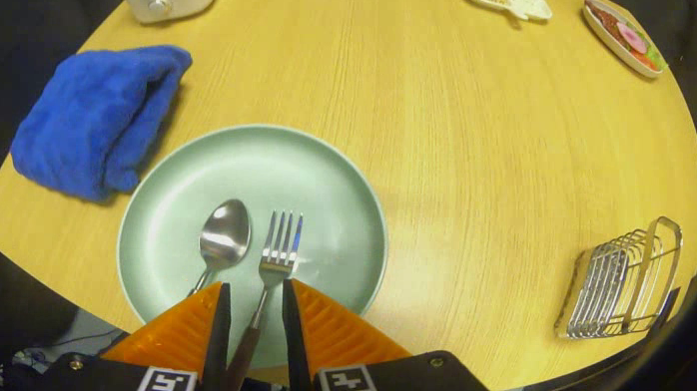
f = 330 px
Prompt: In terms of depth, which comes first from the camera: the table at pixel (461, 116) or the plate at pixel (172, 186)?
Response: The plate

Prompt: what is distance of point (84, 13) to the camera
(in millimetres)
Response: 599 mm

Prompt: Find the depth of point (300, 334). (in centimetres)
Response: 10.5 cm

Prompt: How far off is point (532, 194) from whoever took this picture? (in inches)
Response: 10.5 in

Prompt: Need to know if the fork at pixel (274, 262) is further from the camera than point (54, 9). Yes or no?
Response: No

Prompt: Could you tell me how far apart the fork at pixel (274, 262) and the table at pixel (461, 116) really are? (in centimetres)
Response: 22.7 cm

